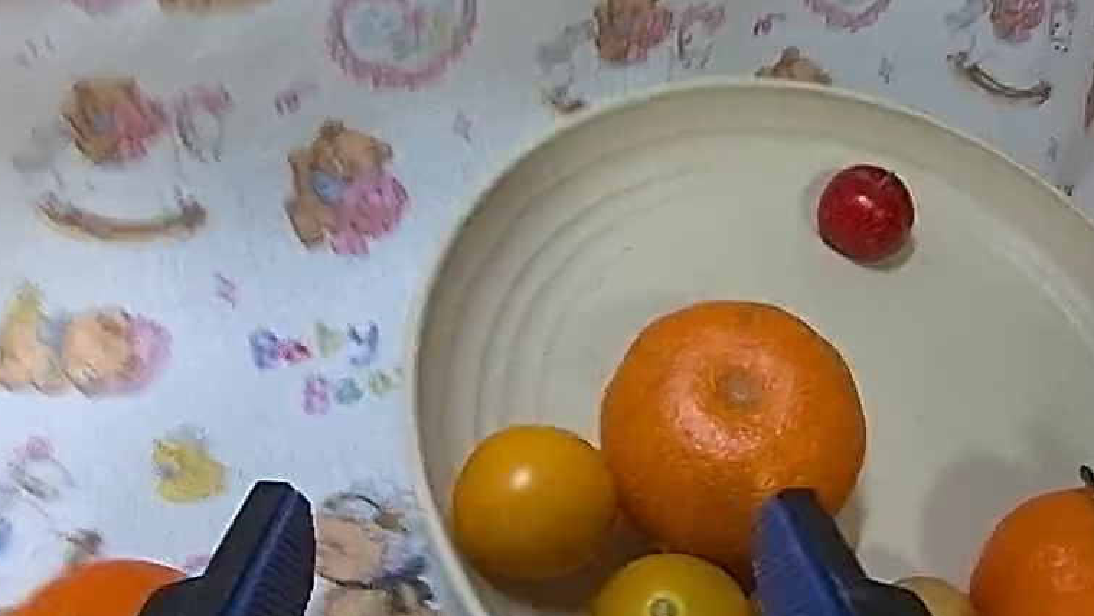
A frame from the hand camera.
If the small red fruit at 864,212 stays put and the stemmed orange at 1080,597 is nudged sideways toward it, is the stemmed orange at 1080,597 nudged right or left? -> Left
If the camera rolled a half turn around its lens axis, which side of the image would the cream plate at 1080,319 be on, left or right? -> Left
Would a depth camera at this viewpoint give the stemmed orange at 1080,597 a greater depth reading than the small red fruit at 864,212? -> No
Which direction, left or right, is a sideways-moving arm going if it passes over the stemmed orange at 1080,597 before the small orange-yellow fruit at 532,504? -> Left
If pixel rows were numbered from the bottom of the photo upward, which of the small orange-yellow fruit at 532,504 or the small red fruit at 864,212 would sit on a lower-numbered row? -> The small orange-yellow fruit
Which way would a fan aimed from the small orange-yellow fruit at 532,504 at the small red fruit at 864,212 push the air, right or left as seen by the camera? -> Right
